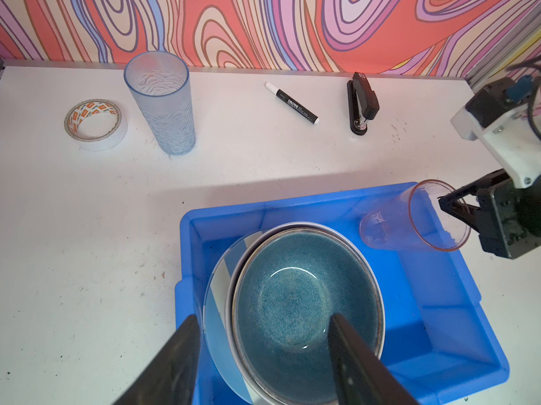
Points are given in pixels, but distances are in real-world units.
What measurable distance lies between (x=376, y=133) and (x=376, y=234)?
27.1cm

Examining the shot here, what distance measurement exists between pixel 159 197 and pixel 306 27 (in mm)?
462

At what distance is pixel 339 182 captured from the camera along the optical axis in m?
0.45

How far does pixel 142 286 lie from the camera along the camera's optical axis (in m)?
0.33

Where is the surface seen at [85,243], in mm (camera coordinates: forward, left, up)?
(336, 278, -57)

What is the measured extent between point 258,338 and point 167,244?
0.20 meters

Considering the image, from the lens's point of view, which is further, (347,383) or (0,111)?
(0,111)

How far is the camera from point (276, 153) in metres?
0.45

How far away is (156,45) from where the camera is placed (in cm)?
48.1

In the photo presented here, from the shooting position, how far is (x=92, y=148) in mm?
386

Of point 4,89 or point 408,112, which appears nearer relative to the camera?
point 4,89

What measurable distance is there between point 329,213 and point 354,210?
4.4cm

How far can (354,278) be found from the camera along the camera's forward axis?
0.790ft

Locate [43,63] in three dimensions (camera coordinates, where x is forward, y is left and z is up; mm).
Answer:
(463, 480, 275)

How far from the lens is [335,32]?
0.52 meters

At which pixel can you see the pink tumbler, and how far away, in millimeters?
(410, 223), 276 millimeters

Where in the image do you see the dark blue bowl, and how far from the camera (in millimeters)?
(304, 297), 266 millimeters

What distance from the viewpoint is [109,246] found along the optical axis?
34.0 centimetres

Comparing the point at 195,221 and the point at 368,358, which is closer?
the point at 368,358

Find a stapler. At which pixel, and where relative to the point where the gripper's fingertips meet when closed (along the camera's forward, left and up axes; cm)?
(361,102), offset (39.5, -19.9, 25.2)
